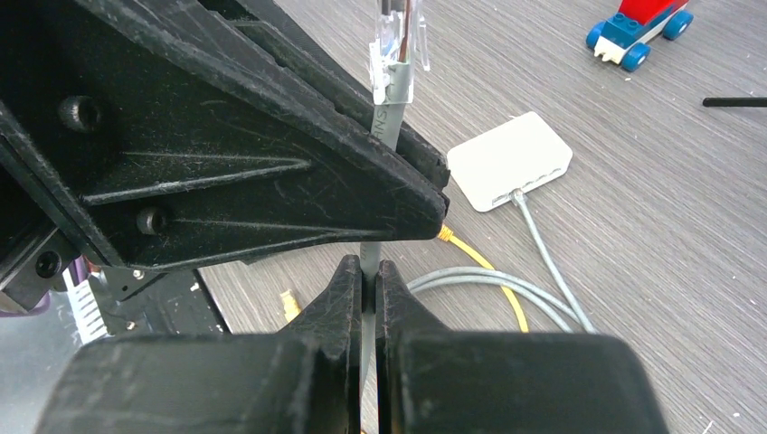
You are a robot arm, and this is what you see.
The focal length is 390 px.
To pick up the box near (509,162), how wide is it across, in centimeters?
7.2 centimeters or so.
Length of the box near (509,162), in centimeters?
Best guess, 10.7 centimeters.
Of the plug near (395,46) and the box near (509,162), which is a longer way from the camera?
The box is the farther one.
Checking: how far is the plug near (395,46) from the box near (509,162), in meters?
It comes to 0.324 meters.
